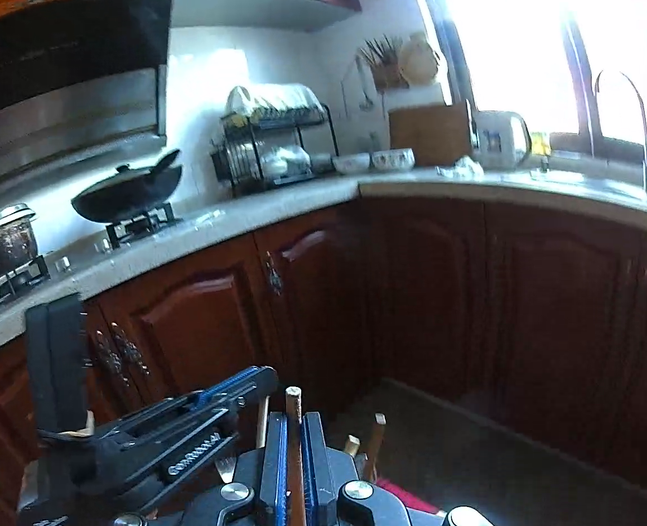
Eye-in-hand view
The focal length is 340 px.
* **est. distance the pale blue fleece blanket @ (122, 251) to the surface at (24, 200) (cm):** Not visible.
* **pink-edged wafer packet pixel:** No pink-edged wafer packet in view.
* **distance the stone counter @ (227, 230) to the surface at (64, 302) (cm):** 66
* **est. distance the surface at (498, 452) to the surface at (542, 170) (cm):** 94
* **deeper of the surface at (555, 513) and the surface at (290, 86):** surface at (290, 86)
